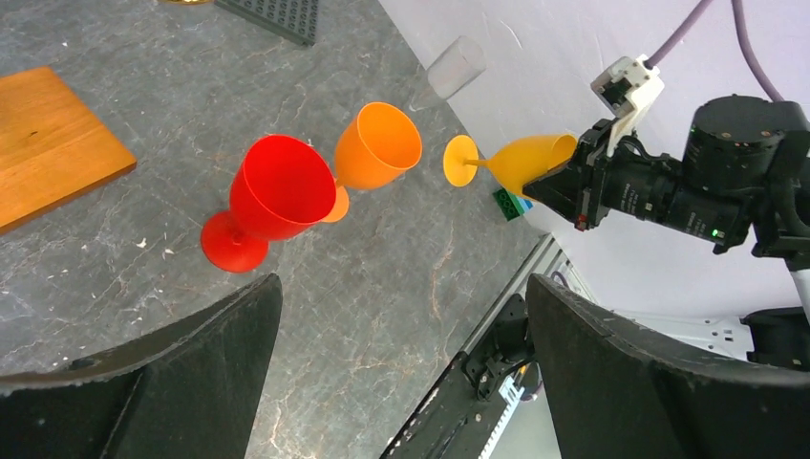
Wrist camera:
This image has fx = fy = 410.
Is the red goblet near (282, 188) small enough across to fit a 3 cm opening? No.
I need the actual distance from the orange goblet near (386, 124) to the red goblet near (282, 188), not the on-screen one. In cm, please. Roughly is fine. Just about 15 cm.
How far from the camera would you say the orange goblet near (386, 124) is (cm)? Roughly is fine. I'd say 48 cm.
